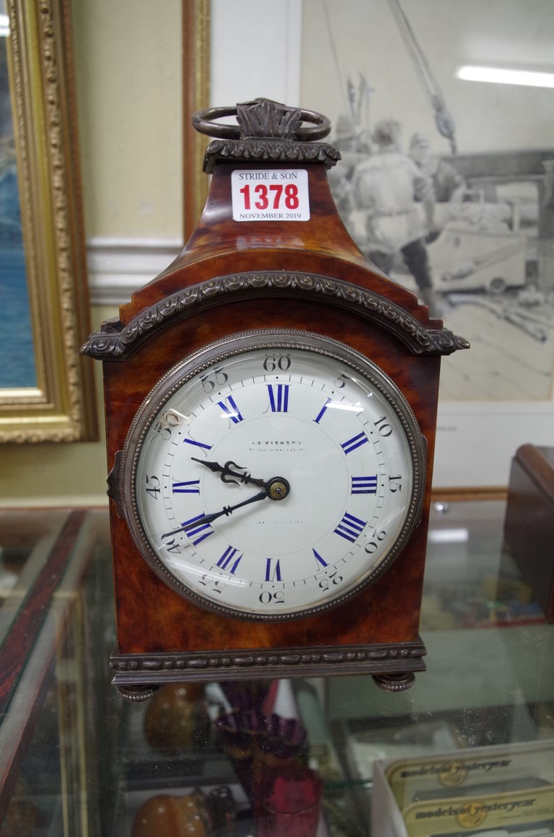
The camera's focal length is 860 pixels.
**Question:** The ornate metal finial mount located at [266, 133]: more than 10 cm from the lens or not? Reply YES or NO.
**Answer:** YES.

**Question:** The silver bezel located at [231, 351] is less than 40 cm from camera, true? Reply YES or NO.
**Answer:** YES.

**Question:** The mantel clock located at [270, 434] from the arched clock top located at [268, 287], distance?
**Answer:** Approximately 5.0 cm.

